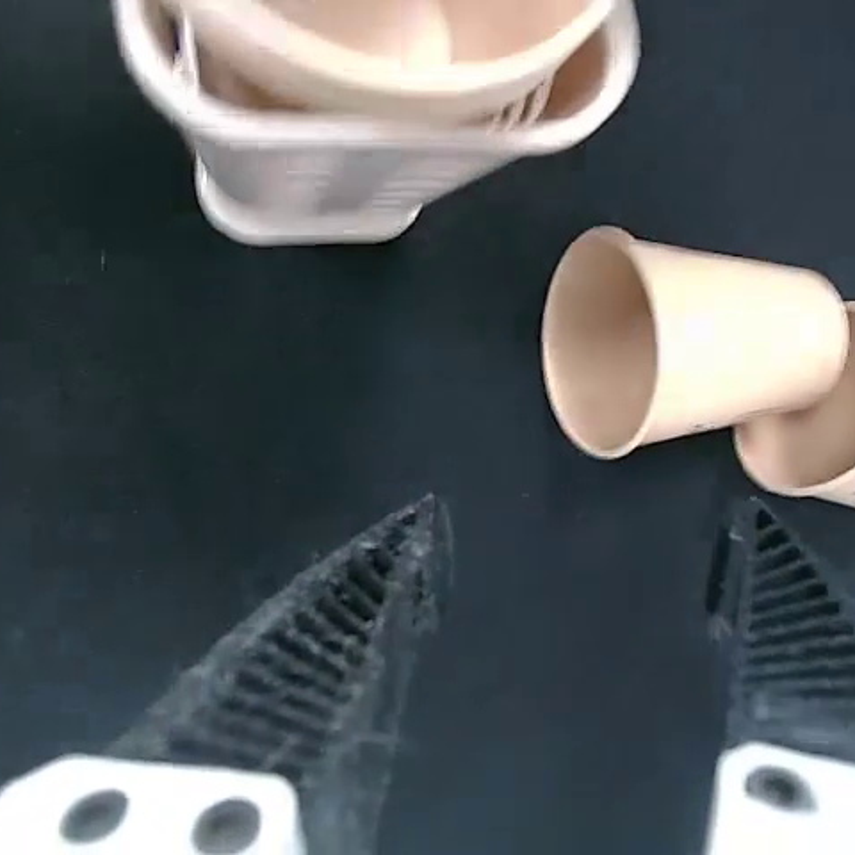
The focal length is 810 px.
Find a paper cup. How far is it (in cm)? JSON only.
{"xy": [670, 342], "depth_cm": 24.1}
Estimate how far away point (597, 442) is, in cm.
27.7
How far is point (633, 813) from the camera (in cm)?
33.3
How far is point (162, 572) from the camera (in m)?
0.27
